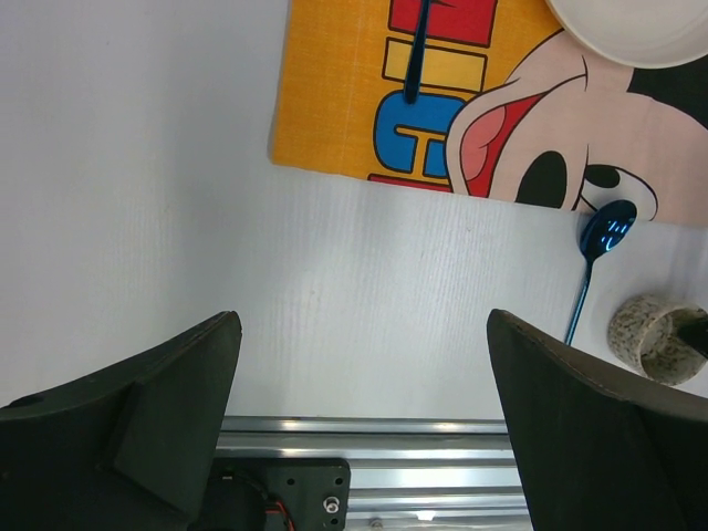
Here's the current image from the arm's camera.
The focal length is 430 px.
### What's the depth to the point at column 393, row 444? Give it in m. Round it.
The camera sees the point at column 393, row 444 at a depth of 0.37 meters.

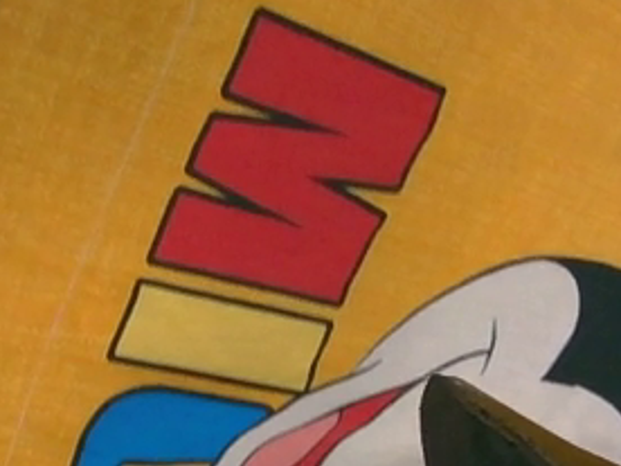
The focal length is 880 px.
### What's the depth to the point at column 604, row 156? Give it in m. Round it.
The camera sees the point at column 604, row 156 at a depth of 0.32 meters.

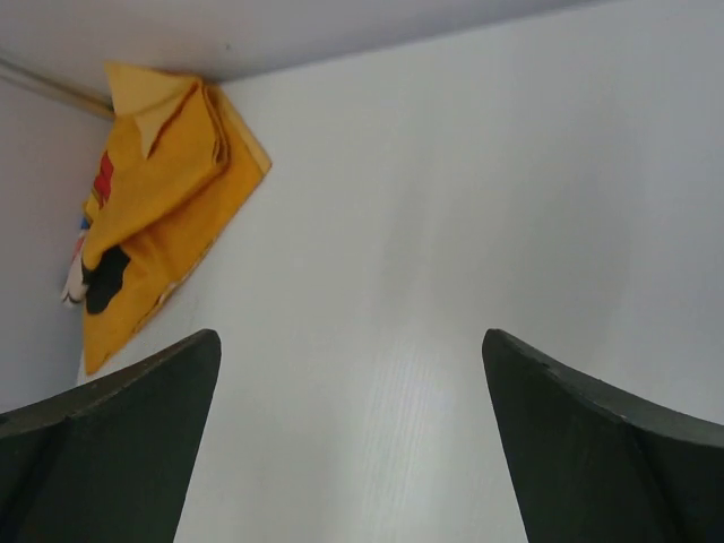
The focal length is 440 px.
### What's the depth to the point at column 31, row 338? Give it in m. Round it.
The camera sees the point at column 31, row 338 at a depth of 0.64 meters.

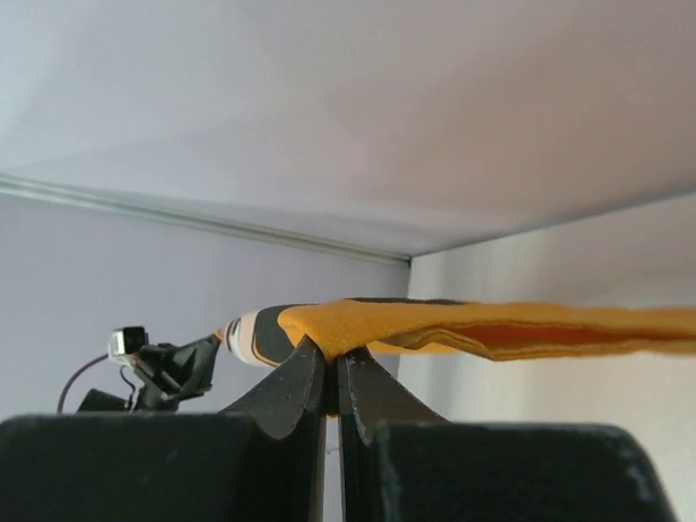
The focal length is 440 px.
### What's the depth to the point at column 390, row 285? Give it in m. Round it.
The camera sees the point at column 390, row 285 at a depth of 1.09 meters.

